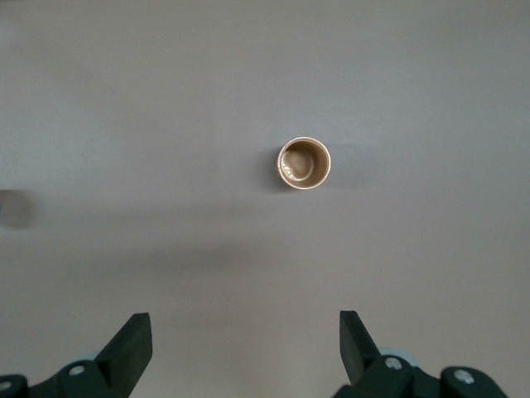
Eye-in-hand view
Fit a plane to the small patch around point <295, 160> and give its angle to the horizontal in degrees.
8 deg
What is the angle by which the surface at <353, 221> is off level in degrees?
0 deg
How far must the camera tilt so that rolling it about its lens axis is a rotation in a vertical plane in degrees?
84 deg
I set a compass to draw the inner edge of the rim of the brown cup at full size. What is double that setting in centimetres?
7.3 cm
